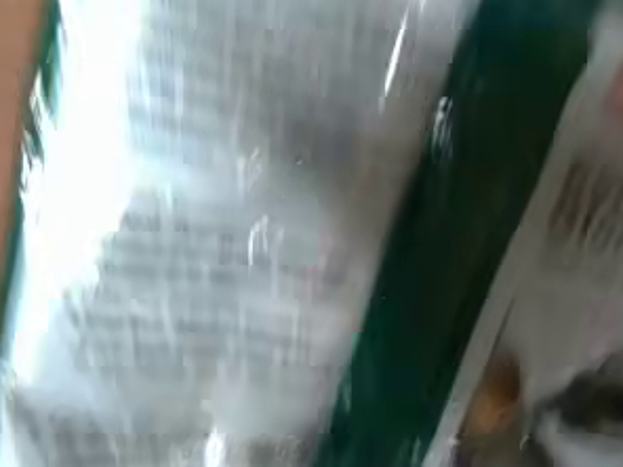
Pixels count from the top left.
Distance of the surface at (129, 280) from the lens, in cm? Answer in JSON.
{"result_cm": 9.8}
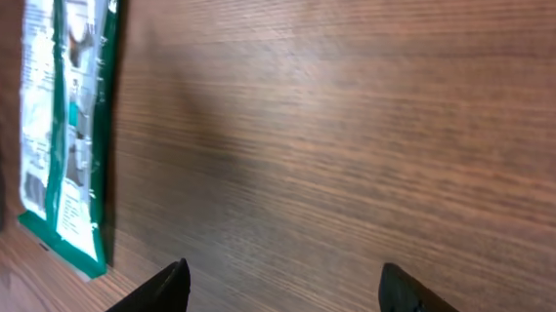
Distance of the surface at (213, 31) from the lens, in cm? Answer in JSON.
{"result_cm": 17.4}
